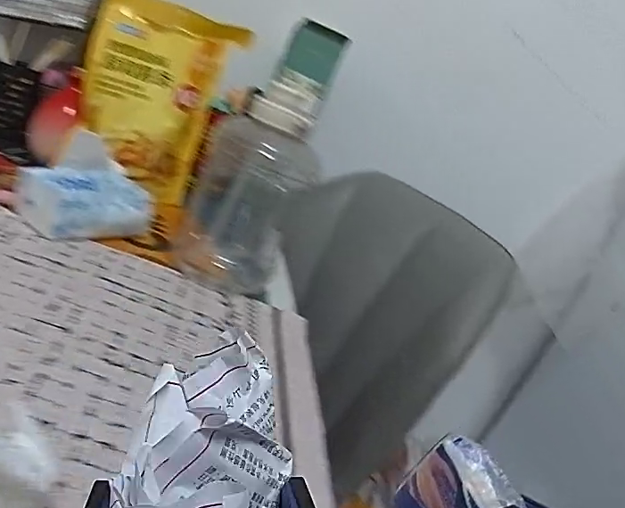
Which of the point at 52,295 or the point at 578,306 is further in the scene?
the point at 578,306

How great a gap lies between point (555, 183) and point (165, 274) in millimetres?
887

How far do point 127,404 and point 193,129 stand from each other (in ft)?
1.564

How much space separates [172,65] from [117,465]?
555mm

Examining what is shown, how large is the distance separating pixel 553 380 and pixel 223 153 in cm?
94.7

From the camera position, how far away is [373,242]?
0.950 m

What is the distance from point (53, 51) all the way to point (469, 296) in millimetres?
730

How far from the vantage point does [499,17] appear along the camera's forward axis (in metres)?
0.979

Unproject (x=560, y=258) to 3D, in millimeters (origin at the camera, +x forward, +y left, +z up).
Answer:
(1114, -543, 13)

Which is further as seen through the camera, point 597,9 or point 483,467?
point 597,9

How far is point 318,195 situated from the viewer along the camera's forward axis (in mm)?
1003

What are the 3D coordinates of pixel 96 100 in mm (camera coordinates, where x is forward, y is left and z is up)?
(668, 272, 213)

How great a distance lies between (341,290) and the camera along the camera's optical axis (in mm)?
950

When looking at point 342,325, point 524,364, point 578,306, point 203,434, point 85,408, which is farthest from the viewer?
point 524,364

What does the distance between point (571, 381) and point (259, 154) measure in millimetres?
903

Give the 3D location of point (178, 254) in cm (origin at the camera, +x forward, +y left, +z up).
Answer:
(58.6, 14.4, 0.1)

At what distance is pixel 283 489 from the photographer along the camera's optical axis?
0.111 metres

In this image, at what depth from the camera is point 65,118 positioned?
2.258 ft

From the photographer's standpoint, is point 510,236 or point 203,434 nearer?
point 203,434

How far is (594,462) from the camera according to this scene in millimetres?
941

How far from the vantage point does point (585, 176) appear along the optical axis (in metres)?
1.098

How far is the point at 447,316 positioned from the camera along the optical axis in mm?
764

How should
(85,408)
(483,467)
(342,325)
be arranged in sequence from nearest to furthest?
(483,467) < (85,408) < (342,325)
